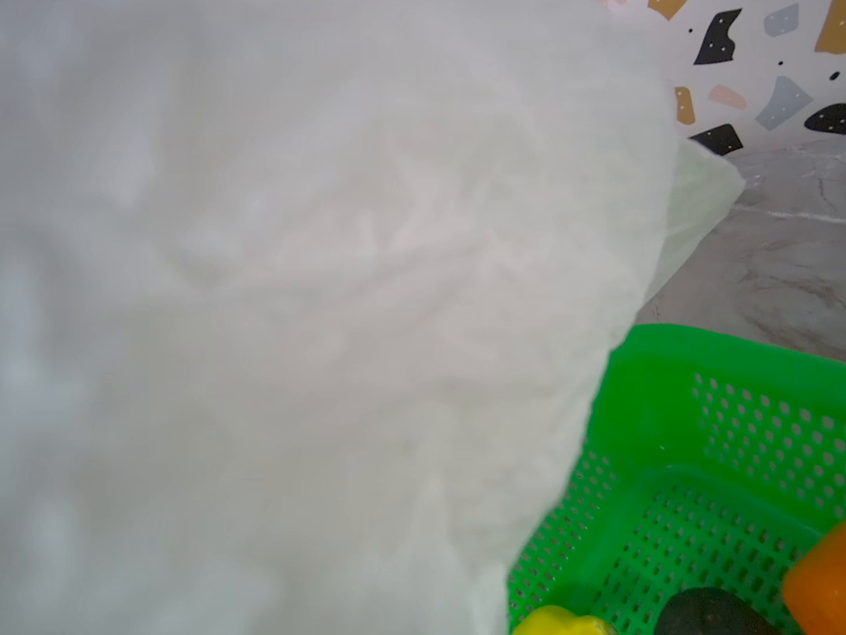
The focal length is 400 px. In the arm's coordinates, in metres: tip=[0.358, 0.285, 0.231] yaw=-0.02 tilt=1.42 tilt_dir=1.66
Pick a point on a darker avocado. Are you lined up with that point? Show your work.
Darker avocado: at (717, 630)
Going straight down, the gripper lands: below the image
Error right in the image: about 0.039 m
Error up in the image: about 0.017 m
Image right, in the arm's axes = (cos(yaw), sin(yaw)) = (cos(-0.02), sin(-0.02)) = (1.000, -0.020)
Image up, in the arm's axes = (-sin(yaw), cos(yaw)) = (0.020, 1.000)
Move = error right * image right + error up * image up = 0.039 * (1.000, -0.020) + 0.017 * (0.020, 1.000) = (0.039, 0.016) m
Target = tip + move = (0.358, 0.285) + (0.039, 0.016) = (0.397, 0.301) m
Length of the move = sqrt(0.039^2 + 0.016^2) = 0.042 m
Lined up (within 0.02 m)? 0.042 >= 0.02, so no
